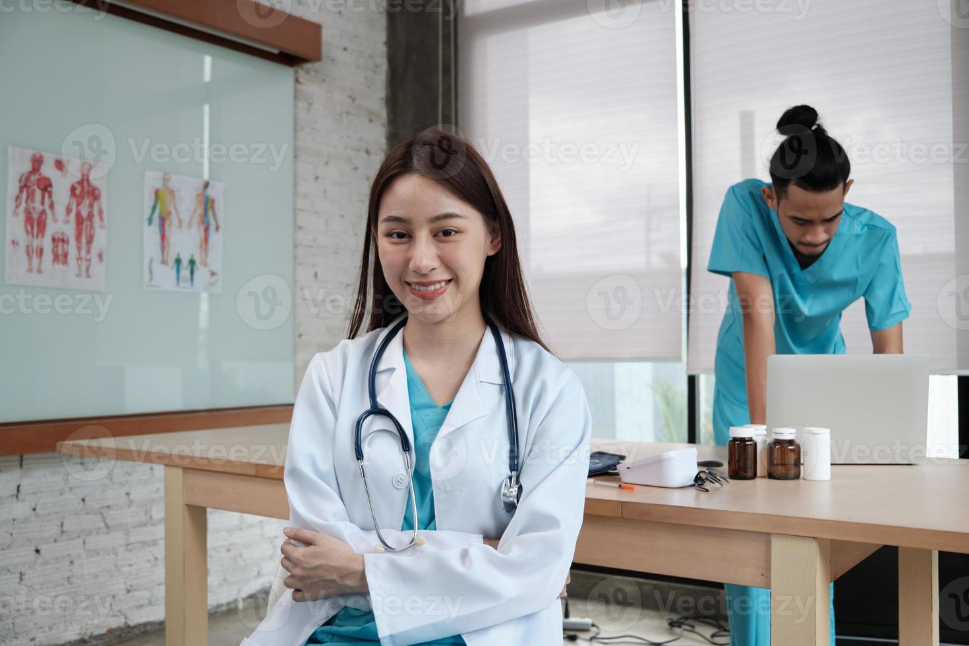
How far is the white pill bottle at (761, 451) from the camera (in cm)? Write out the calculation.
Endpoints: (754, 424), (766, 478)
Physical size ≈ 11.9 cm
Size in the image = √((766 - 754)² + (478 - 424)²) = 55 px
Focal length ≈ 840 px
Depth = focal length · physical size / size in the image = 840 · 11.9 / 55 = 181.7 cm
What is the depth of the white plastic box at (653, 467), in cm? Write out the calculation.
Endpoints: (620, 477), (697, 465)
Physical size ≈ 15.8 cm
Size in the image = √((697 - 620)² + (477 - 465)²) = 78 px
Depth = focal length · physical size / size in the image = 840 · 15.8 / 78 = 170.2 cm
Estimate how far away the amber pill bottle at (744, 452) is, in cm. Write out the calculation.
Endpoints: (743, 426), (743, 480)
Physical size ≈ 11.5 cm
Size in the image = 480 - 426 = 54 px
Depth = focal length · physical size / size in the image = 840 · 11.5 / 54 = 178.9 cm
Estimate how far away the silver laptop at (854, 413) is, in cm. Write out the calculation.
Endpoints: (767, 409), (927, 409)
Physical size ≈ 35.8 cm
Size in the image = 927 - 767 = 160 px
Depth = focal length · physical size / size in the image = 840 · 35.8 / 160 = 187.9 cm
